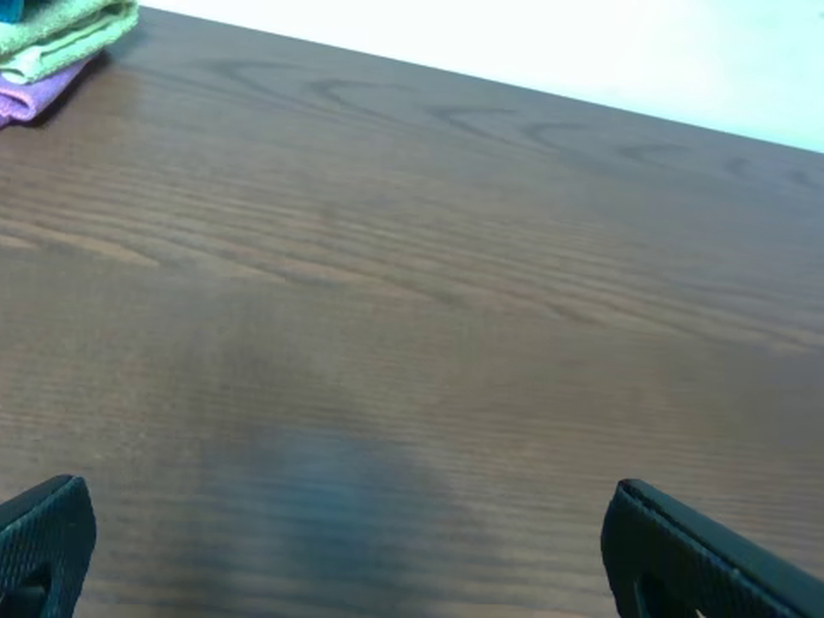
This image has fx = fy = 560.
[request] how far left-right is the lime-green cloth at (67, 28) relative to the hand
[mm] Just the number. Positive means right.
[reply] -194
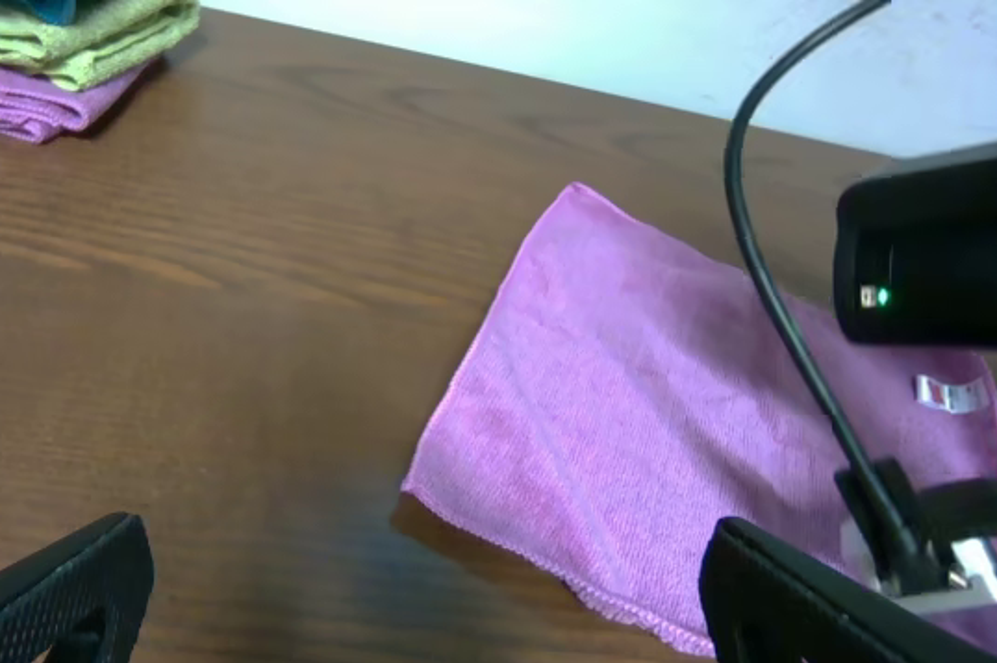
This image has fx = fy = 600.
[request] how far left-right is the lime-green cloth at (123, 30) relative to the hand
[mm] Just the number. Positive means right.
[reply] -194
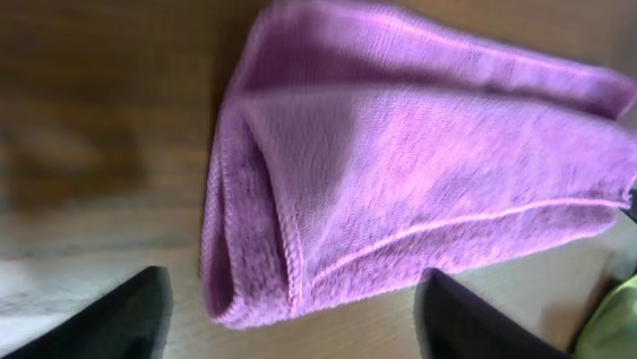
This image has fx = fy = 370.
[request] how far left-right is the lime-green cloth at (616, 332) relative to the hand
[mm] Just the number. Count right as positive.
[reply] 304
